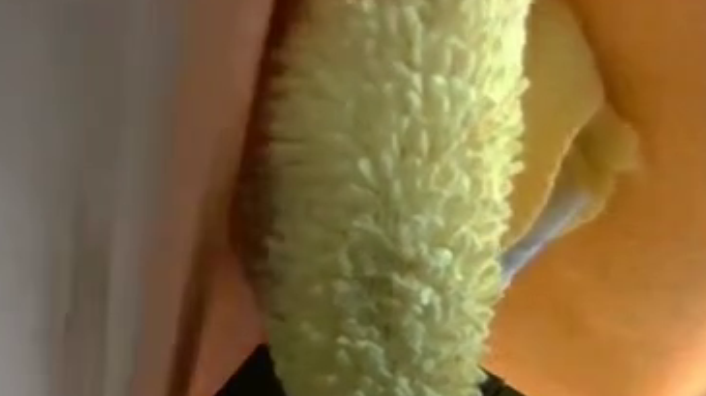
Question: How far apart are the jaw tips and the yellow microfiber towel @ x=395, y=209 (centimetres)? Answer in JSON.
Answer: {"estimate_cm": 4.7}

